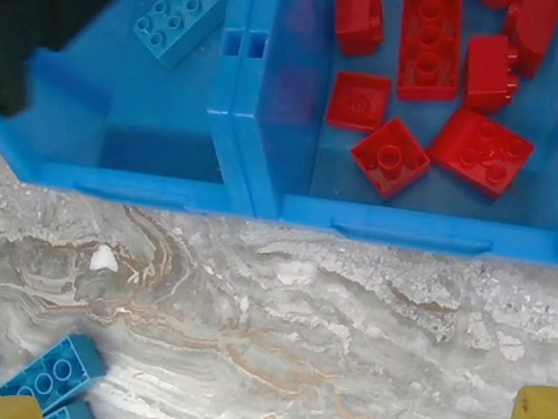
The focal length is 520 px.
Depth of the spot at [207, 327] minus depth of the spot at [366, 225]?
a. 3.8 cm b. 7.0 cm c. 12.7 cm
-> b.
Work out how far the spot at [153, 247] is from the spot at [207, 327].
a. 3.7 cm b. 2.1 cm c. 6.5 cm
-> c.
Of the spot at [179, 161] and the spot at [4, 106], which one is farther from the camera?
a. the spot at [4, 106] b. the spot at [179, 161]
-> b.
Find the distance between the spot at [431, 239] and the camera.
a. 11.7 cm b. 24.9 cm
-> b.
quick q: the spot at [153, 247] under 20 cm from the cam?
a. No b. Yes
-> a.
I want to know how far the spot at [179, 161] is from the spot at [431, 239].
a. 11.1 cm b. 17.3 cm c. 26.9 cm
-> b.
